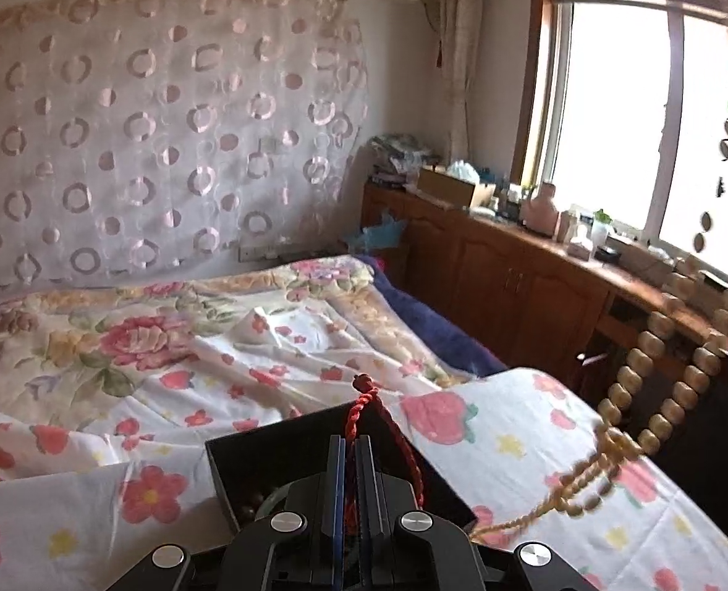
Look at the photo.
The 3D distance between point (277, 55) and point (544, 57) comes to 1.368 m.
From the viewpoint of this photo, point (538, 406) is 0.388 m away.
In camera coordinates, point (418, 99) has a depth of 2.167 m.
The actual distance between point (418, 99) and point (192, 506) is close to 2.442 m.
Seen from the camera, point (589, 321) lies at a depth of 1.197 m.
